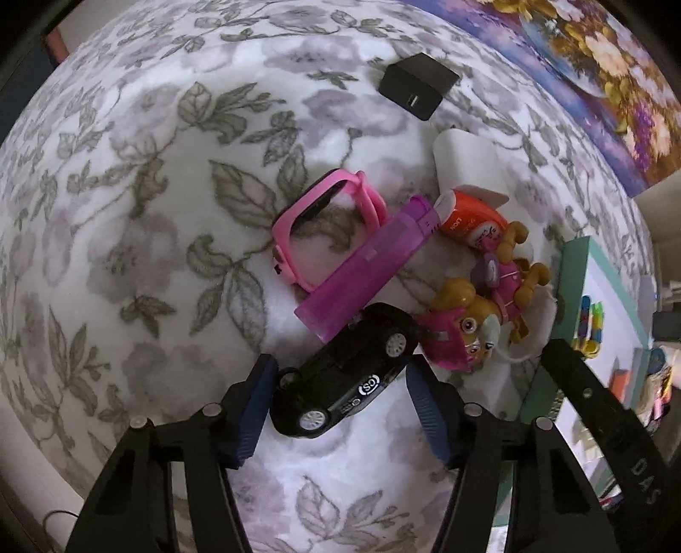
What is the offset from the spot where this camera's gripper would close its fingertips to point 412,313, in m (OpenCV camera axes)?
(0.038, -0.024, 0.002)

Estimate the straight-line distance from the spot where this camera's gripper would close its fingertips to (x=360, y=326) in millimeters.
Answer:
32

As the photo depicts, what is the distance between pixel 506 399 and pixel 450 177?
145 mm

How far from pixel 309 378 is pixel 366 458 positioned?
0.066 meters

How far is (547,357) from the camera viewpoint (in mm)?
103

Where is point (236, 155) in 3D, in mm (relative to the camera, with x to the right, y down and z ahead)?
(-59, -78, 126)

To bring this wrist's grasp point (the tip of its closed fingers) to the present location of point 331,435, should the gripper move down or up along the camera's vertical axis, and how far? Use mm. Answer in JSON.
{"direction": "down", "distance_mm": 39}

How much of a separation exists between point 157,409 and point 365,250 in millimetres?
136

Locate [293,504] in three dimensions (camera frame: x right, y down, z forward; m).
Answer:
(-0.026, 0.122, 0.113)

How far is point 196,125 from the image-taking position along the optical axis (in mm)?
123

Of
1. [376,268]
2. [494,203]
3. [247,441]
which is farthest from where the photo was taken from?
[494,203]

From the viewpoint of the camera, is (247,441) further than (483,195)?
No

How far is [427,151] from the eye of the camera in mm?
144

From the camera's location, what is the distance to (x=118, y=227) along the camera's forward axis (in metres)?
0.111

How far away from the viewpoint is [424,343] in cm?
11.5

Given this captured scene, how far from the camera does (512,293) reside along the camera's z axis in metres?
0.103

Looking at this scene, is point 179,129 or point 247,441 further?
point 179,129

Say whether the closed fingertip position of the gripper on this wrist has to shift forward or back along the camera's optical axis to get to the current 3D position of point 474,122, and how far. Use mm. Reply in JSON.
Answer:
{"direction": "forward", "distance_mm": 24}

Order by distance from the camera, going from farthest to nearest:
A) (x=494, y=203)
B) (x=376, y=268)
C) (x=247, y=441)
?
(x=494, y=203)
(x=376, y=268)
(x=247, y=441)

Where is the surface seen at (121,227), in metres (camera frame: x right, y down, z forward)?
(-0.129, -0.038, 0.111)

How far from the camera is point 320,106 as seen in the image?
0.137m

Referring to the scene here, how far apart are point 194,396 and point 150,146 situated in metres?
0.156

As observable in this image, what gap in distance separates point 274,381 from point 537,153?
10.84 inches

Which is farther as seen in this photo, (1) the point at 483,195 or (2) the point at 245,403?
(1) the point at 483,195

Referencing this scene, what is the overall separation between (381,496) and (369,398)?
0.269 ft

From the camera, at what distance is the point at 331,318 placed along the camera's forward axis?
0.104m

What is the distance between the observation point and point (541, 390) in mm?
128
